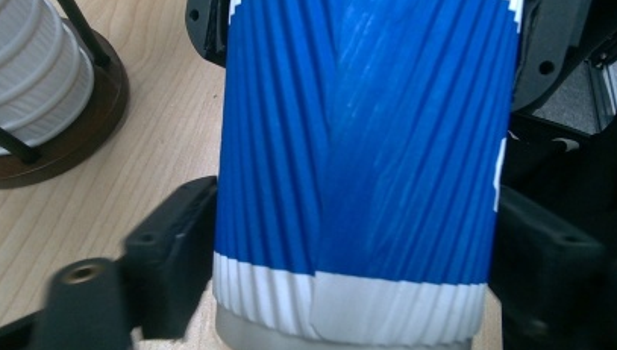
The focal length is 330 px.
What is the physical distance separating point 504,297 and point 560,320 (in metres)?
0.011

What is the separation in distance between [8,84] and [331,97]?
5.72 inches

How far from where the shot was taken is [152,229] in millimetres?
66

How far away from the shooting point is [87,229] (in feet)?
0.501

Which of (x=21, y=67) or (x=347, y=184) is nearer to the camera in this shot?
(x=347, y=184)

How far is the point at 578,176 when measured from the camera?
0.224m

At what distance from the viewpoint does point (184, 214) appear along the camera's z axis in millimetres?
72

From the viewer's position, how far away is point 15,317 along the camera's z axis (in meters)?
0.135

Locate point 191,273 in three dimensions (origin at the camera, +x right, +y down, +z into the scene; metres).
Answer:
(-0.025, 0.021, 0.070)

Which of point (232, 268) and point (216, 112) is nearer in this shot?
point (232, 268)

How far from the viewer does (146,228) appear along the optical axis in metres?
0.067

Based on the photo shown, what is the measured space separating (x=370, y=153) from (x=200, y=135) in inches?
5.76

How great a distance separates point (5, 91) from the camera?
128 mm

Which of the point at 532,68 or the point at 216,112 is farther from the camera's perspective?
the point at 216,112

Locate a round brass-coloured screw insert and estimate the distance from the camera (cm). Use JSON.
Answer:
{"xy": [82, 273], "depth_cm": 6.0}

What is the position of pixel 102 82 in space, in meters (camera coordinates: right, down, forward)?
(-0.111, -0.050, 0.174)

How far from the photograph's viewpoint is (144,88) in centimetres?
19.0

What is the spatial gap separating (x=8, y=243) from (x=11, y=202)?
0.020m
